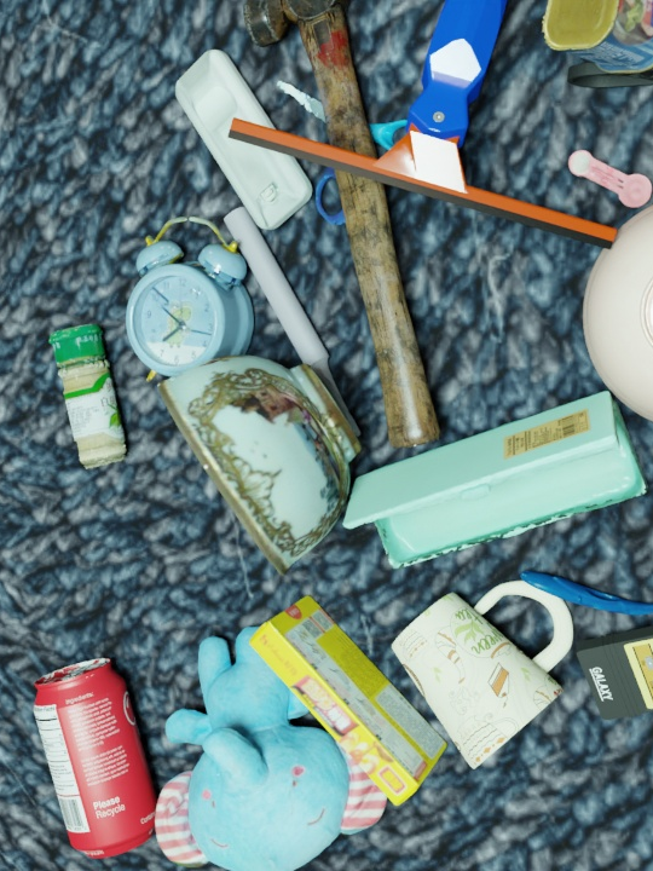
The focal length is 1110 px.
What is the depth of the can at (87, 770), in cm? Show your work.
Edges: (71, 665), (122, 853)
Physical size across the line of sight ≈ 15.6 cm
Size in pixels = √((122 - 71)² + (853 - 665)²) = 195 px
Depth = focal length · physical size / size in pixels = 1110 · 15.6 / 195 = 88.8 cm
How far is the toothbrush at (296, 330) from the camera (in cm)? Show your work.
Edges: (232, 209), (354, 427)
Physical size across the line of sight ≈ 18.2 cm
Size in pixels = √((354 - 232)² + (427 - 209)²) = 250 px
Depth = focal length · physical size / size in pixels = 1110 · 18.2 / 250 = 80.8 cm
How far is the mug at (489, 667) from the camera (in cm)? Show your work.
Edges: (425, 701), (567, 605)
Physical size across the line of sight ≈ 11.7 cm
Size in pixels = √((567 - 425)² + (701 - 605)²) = 171 px
Depth = focal length · physical size / size in pixels = 1110 · 11.7 / 171 = 75.9 cm
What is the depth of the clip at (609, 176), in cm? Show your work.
Edges: (567, 160), (651, 196)
Physical size across the line of sight ≈ 5.8 cm
Size in pixels = √((651 - 567)² + (196 - 160)²) = 91 px
Depth = focal length · physical size / size in pixels = 1110 · 5.8 / 91 = 70.7 cm
